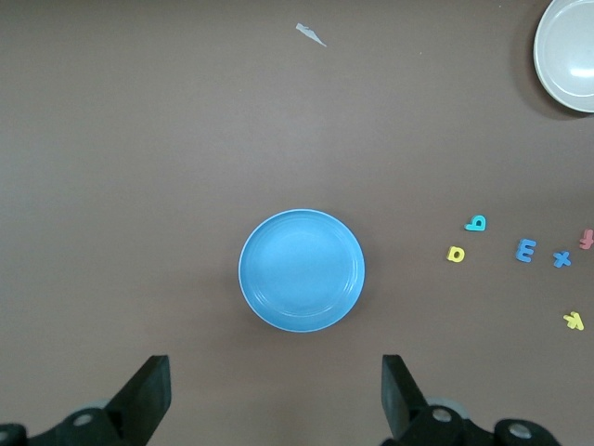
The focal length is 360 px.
Checking alignment with the blue plate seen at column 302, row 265: does the arm go left or right?
Answer:
I'd say right.
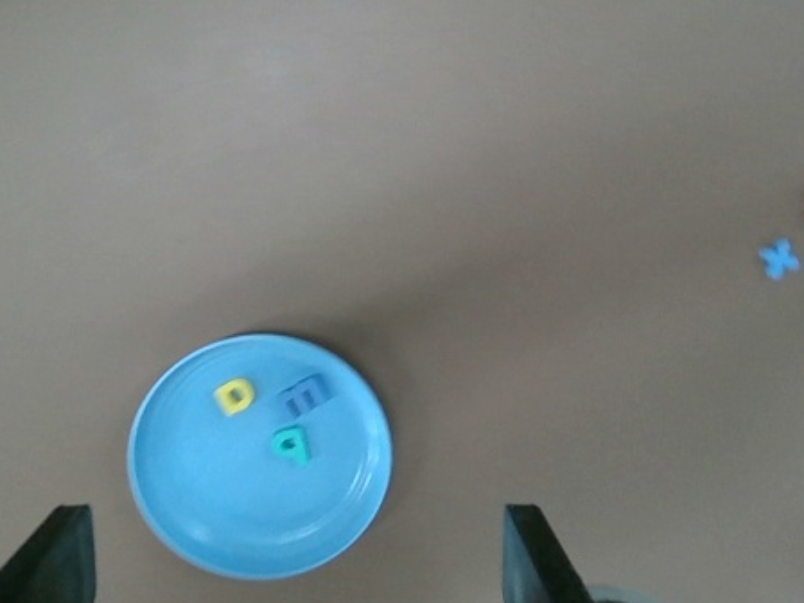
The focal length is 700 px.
Checking alignment with the blue plate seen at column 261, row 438: does the arm go left or right?
Answer:
I'd say left.
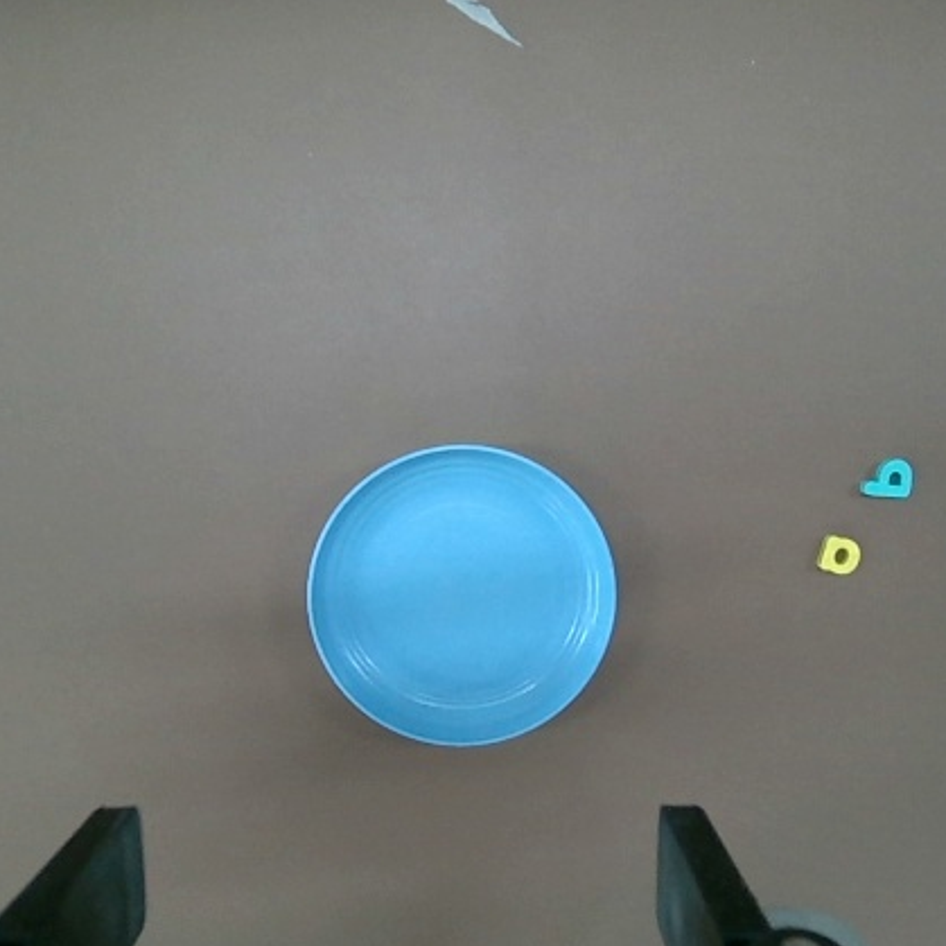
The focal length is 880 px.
Checking alignment with the blue plate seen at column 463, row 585: does the arm go left or right?
Answer:
I'd say right.
